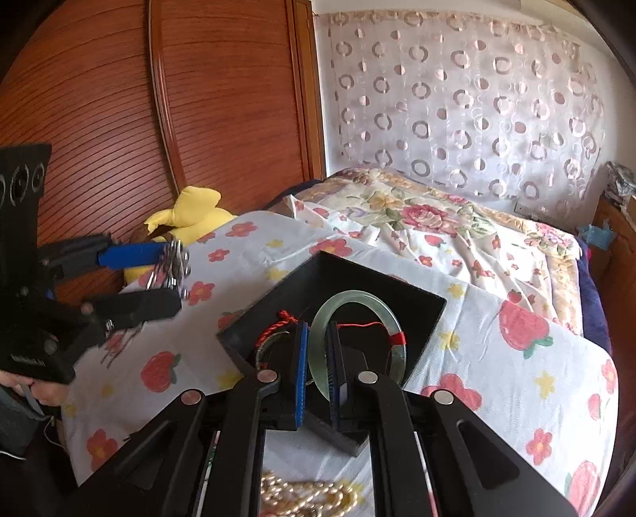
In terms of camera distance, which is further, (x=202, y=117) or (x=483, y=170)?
(x=483, y=170)

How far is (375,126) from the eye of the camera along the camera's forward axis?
1.754 metres

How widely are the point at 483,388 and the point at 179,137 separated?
0.969 m

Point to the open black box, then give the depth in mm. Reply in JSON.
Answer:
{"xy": [427, 318], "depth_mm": 180}

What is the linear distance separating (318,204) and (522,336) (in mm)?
891

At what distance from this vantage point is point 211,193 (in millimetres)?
612

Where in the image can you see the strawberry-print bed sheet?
(517, 382)

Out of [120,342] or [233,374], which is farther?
[120,342]

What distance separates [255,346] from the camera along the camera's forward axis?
20.4cm

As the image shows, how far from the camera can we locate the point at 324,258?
0.234 m

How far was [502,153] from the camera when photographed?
4.080 feet

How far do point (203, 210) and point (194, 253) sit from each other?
324mm

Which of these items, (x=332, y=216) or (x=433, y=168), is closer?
(x=332, y=216)

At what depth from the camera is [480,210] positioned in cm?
95.1

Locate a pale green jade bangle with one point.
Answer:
(360, 340)

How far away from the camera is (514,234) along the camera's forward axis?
0.790 meters

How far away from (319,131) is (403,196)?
1.348 m

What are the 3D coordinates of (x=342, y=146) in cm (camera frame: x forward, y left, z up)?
(203.8, -23.7, 110.6)

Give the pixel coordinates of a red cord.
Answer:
(274, 327)

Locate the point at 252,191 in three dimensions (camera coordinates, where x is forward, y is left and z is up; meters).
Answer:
(1.028, 0.288, 0.341)

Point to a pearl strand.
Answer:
[306,495]

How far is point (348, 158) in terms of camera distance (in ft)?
6.806
